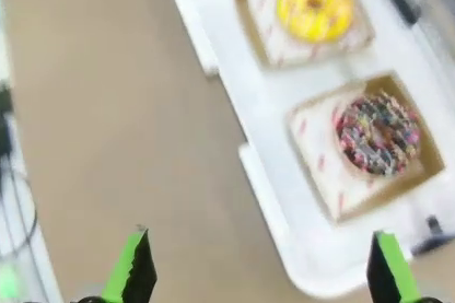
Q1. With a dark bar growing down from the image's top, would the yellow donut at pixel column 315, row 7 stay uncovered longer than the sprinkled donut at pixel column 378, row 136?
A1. no

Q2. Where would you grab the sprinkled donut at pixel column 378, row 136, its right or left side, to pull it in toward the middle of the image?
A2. left

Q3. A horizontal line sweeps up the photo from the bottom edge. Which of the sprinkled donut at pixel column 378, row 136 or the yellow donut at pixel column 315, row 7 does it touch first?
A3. the sprinkled donut

